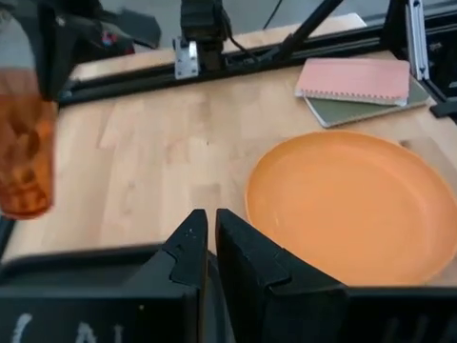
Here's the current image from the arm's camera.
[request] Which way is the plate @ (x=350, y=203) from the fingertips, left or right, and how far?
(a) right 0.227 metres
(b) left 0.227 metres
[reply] a
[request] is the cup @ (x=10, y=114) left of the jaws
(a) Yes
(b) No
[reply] a
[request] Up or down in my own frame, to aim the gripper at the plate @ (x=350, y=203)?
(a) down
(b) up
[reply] a
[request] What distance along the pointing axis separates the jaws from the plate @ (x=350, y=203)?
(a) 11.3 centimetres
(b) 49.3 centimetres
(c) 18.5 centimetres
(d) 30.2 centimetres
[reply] d
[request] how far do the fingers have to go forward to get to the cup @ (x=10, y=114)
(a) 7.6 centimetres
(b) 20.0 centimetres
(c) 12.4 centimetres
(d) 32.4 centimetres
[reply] b
